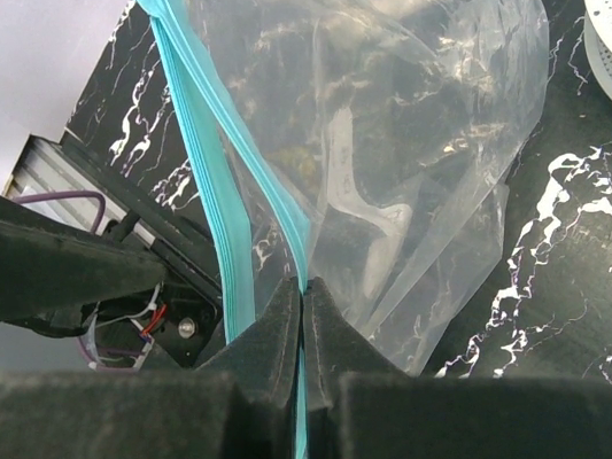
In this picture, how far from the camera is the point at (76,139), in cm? It's roughly 64.9 cm from the lens.
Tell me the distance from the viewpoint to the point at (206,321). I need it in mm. Roughly 481 mm.
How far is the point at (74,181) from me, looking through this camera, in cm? Somewhere near 63.4 cm.
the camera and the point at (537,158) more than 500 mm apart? no
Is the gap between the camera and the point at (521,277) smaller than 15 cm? no
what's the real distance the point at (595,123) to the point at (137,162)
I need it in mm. Just about 464 mm.
